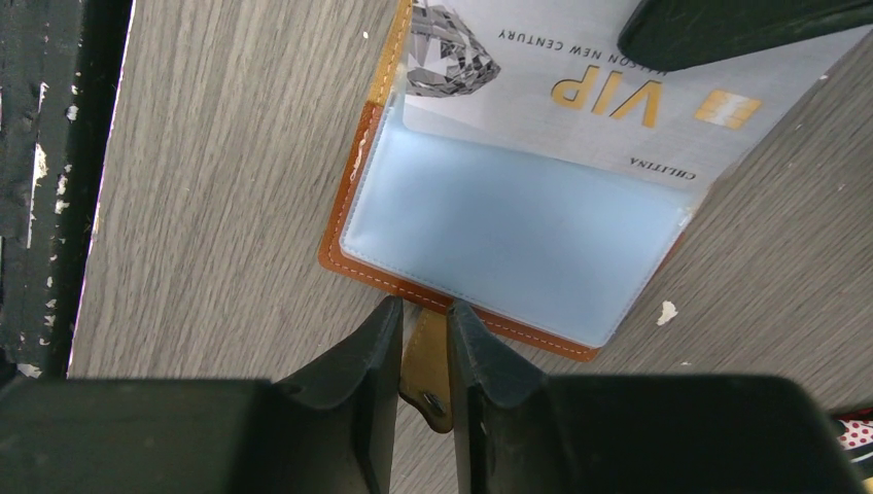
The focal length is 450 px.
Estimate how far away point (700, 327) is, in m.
0.162
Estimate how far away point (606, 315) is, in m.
0.144
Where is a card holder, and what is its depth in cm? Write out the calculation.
Location: (534, 236)
Opposite edges: (359, 128), (627, 310)
Span in the image = √((627 - 359)² + (310 - 128)²) = 324 px
True span ≈ 10.1 cm
Depth = focal length × true span / span in the image = 450 × 10.1 / 324 = 14.0 cm
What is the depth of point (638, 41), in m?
0.091
